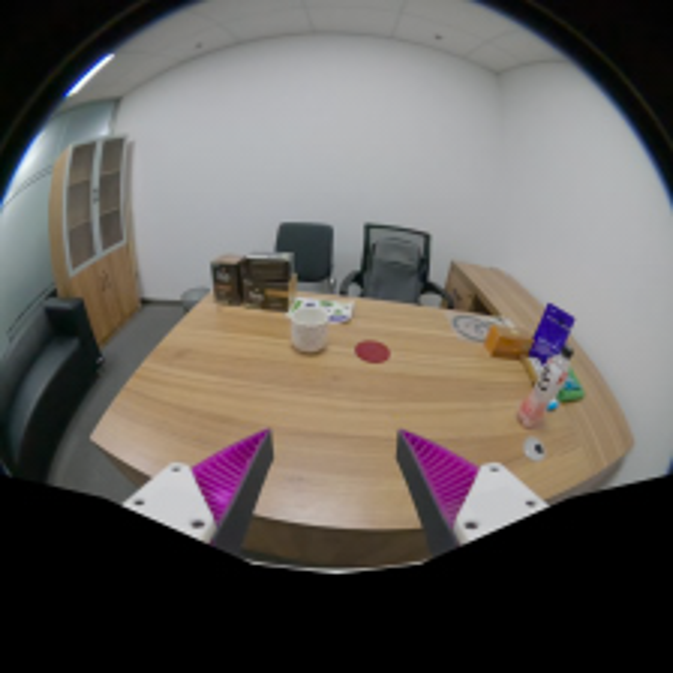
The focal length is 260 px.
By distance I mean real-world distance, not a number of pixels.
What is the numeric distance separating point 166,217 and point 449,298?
2.31 metres

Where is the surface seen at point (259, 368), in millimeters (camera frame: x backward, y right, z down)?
(-585, -177, 74)

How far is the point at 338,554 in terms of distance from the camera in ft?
1.93

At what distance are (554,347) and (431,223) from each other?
55.30 inches

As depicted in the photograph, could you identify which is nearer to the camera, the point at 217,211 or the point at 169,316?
the point at 217,211

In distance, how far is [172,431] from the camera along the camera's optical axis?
40.6 centimetres

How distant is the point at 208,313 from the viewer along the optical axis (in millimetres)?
765

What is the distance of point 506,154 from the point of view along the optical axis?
127.7cm

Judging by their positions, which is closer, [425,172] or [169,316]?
[425,172]

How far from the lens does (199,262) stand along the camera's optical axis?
199.7cm

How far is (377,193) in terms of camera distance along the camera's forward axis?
165.8 centimetres

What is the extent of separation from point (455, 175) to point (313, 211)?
109.3 centimetres

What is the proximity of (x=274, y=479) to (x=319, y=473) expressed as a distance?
0.242ft

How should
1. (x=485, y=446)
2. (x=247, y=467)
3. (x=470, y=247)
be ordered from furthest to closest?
(x=470, y=247) → (x=485, y=446) → (x=247, y=467)

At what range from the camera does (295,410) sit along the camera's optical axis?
0.49 meters

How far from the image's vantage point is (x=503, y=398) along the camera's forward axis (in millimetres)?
546

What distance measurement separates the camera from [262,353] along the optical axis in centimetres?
63.1

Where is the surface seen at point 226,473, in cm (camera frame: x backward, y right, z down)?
(-9.9, -5.0, 6.2)

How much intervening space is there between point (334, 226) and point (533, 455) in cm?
181.7

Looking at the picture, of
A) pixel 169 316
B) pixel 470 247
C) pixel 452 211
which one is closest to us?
pixel 452 211

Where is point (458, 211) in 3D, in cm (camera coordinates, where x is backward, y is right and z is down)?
(-165.7, 90.5, -92.5)

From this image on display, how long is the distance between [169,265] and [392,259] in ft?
6.45

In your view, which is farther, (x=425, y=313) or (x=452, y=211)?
(x=452, y=211)
